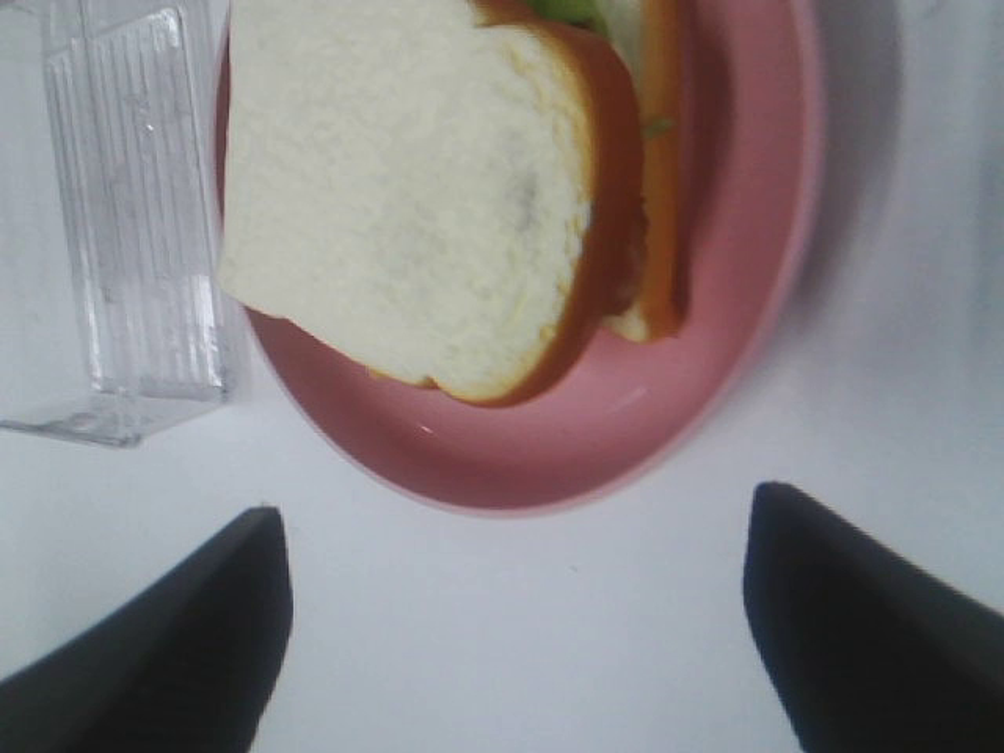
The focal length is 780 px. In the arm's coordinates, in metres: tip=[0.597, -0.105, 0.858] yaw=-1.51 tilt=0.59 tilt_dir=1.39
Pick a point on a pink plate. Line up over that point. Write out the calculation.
Pink plate: pixel (625, 407)
Going straight down, the gripper lands at: (754, 406)
Error right in the picture ≈ -0.033 m
Error up in the picture ≈ -0.003 m
Picture right, in the arm's axes = (cos(yaw), sin(yaw)) = (cos(-1.51), sin(-1.51)) = (0.061, -0.998)
Picture up, in the arm's axes = (-sin(yaw), cos(yaw)) = (0.998, 0.061)
Move = error right × picture right + error up × picture up = -0.033 × (0.061, -0.998) + (-0.003) × (0.998, 0.061) = (-0.005, 0.033) m
Target = tip + move = (0.597, -0.105) + (-0.005, 0.033) = (0.592, -0.072) m
Length of the move = √((-0.005)² + 0.033²) = 0.033 m
Lined up before the move (within 0.02 m)? 0.033 ≥ 0.02, so no
